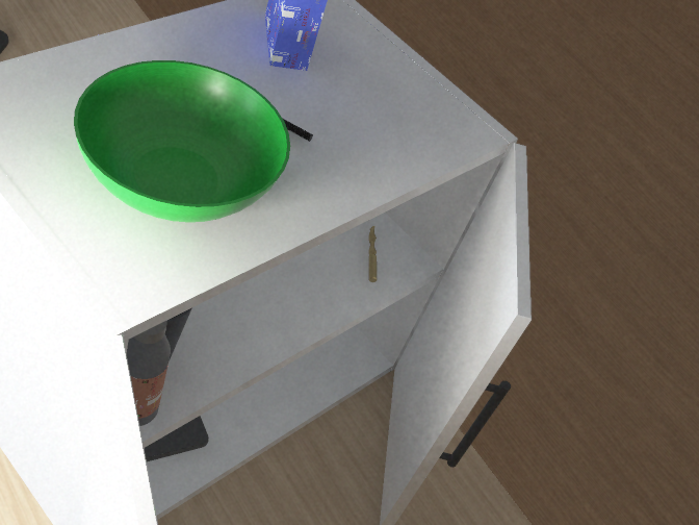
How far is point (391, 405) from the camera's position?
4.103 feet

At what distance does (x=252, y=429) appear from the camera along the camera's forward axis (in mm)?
1158

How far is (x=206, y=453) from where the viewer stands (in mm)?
1120

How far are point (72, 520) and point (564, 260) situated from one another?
6.386 ft

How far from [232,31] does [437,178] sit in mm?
275

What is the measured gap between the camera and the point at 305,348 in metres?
1.003

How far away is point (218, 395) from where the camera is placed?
93.5cm

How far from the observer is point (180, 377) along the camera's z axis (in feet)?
3.071

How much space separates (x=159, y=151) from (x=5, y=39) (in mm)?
834

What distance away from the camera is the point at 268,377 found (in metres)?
1.216

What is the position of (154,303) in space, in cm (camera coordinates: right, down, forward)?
(-15.3, 3.2, 73.1)

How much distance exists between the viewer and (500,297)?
89.0cm

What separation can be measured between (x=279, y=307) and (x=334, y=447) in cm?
25.2

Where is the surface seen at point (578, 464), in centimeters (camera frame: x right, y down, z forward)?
(53.6, 47.1, 221.7)

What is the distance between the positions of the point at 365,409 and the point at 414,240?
0.806 ft

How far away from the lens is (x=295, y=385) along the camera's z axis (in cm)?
121.9

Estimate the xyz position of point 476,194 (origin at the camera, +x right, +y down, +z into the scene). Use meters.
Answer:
(0.142, -0.076, 1.051)

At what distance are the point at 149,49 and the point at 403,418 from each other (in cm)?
53.7
